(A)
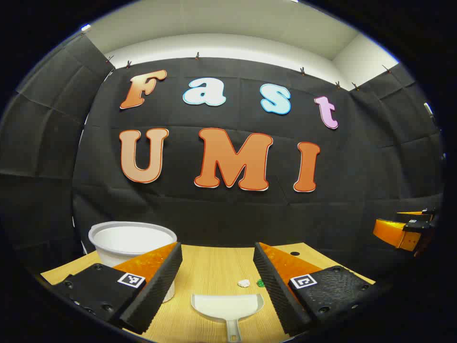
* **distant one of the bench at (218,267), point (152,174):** point (152,174)
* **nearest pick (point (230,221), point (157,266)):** point (157,266)
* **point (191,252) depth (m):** 0.55
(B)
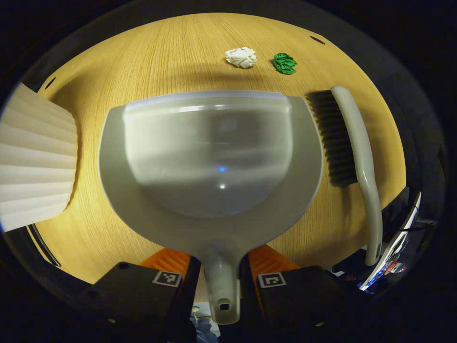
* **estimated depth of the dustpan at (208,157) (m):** 0.15
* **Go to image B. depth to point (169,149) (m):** 0.14
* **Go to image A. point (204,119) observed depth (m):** 0.57
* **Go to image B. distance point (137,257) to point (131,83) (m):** 0.26
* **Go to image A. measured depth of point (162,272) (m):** 0.07
